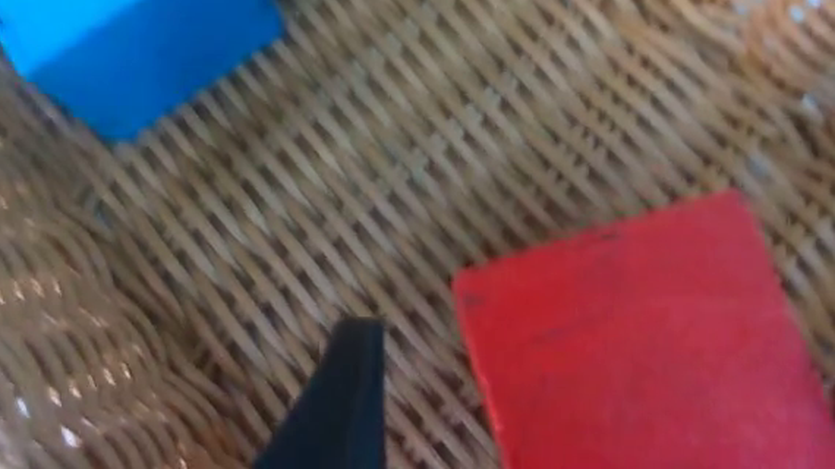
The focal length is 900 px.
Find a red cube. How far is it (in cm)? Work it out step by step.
Position in the image: (636, 343)
Edges: (489, 418), (797, 323)
Size in pixels = sqrt((797 - 489)**2 + (418 - 323)**2) = 322 px
Real size ~ 4.9 cm
Distance = focal length * real size / size in pixels = 900 * 4.9 / 322 = 13.7 cm
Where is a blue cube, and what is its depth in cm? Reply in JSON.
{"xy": [90, 8], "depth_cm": 17.0}
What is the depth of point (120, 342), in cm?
19.3
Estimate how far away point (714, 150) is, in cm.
19.8
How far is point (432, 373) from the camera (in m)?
0.193
